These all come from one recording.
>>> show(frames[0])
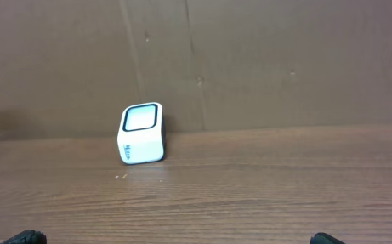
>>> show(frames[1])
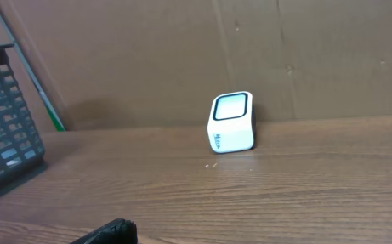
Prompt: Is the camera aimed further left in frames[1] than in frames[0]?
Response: yes

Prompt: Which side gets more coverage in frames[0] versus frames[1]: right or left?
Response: right

